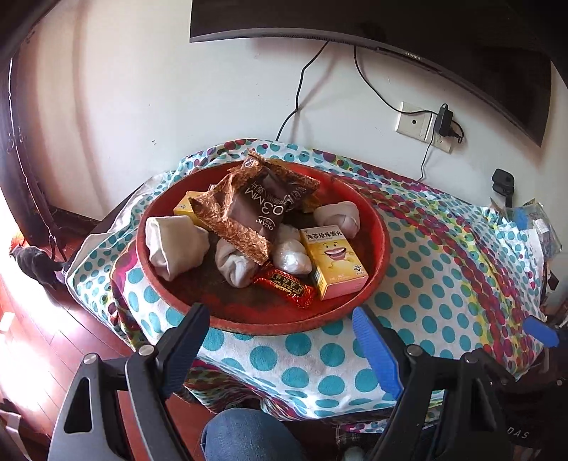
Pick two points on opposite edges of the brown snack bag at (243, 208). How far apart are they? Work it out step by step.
Actual size ~ 10.0 cm
Edges: (223, 237), (274, 164)
Size in pixels = sqrt((274 - 223)**2 + (237 - 164)**2) = 89 px
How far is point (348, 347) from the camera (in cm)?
19.0
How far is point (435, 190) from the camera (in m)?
0.49
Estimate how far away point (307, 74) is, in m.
0.41
